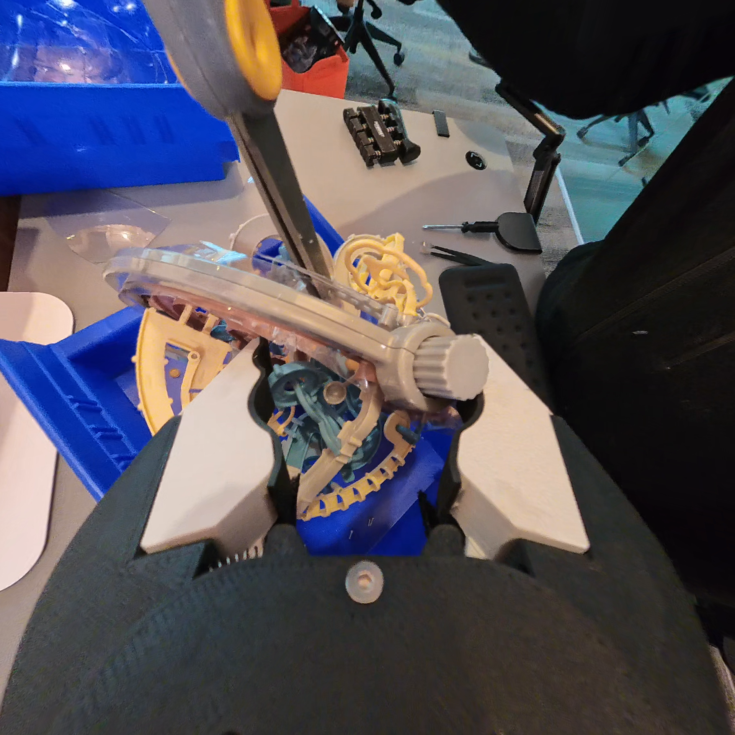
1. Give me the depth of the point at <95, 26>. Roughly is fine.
Close to 12 in.
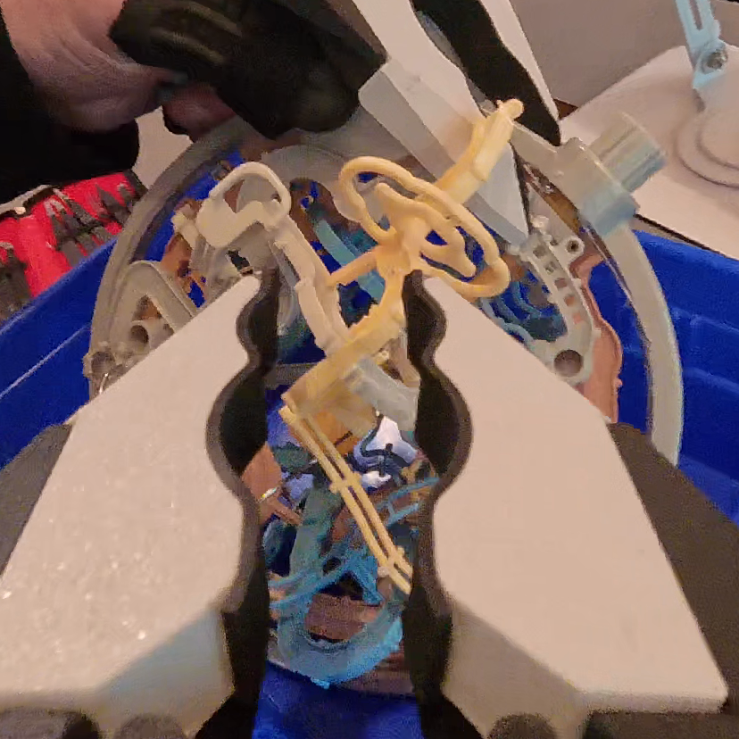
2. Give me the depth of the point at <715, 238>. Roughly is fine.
Close to 15 in.
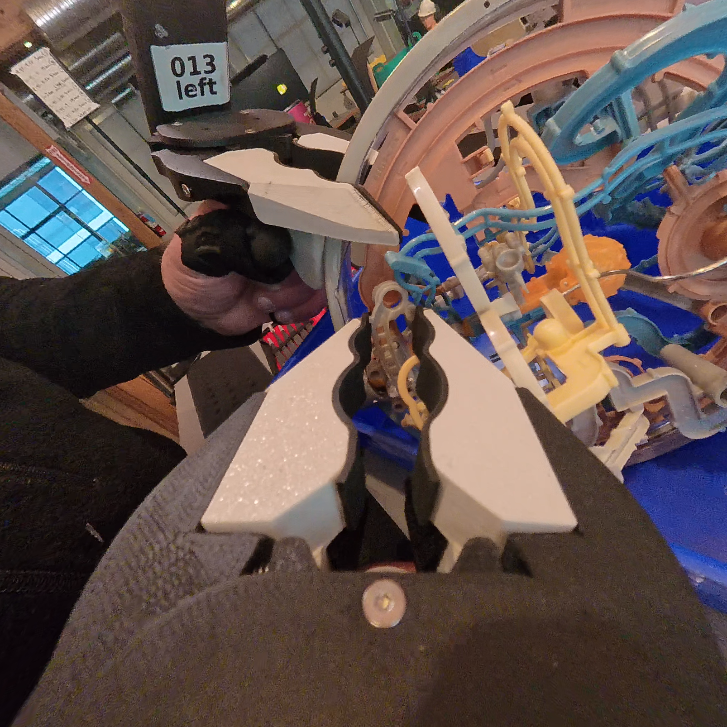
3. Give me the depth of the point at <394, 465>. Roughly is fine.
Close to 11 in.
